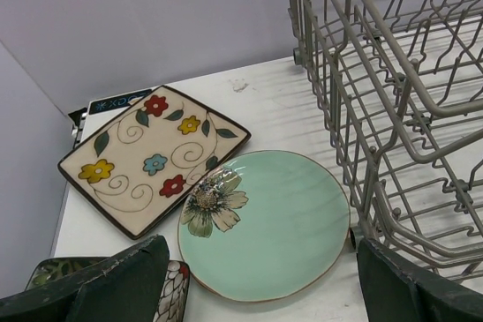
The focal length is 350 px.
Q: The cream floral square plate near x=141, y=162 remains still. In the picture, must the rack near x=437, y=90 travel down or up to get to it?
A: Down
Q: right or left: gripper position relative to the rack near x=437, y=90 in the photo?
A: Left
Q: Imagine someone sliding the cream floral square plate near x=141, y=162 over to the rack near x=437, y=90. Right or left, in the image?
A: Right
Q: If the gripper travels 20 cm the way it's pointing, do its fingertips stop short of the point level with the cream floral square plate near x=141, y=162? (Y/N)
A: Y
